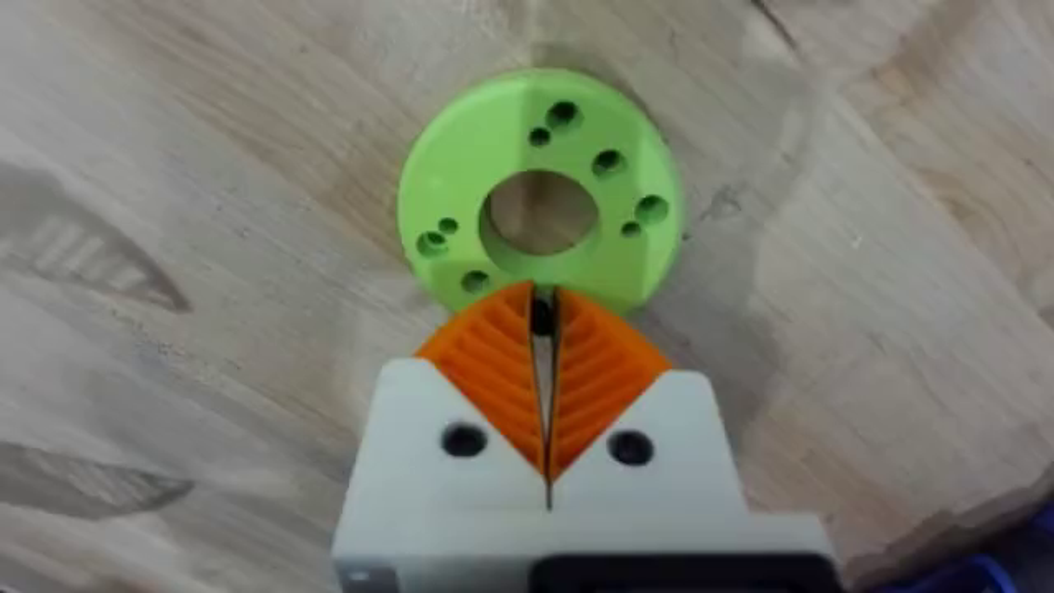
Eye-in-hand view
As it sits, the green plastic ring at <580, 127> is 3.9 cm tall.
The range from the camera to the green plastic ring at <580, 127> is 17.0 cm.
